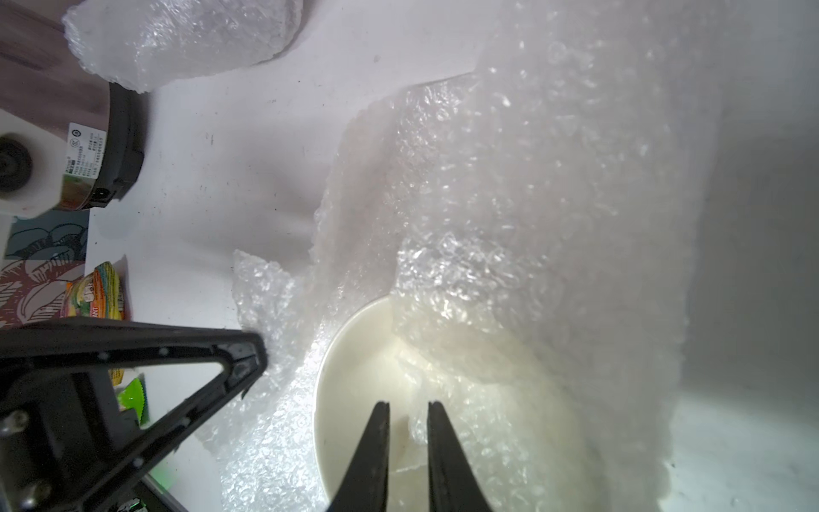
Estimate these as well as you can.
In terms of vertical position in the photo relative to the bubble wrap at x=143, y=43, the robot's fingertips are further down.
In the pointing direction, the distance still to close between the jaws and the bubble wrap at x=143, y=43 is 0.15 m.
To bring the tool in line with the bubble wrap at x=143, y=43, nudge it left.
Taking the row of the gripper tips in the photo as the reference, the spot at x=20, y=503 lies below it.
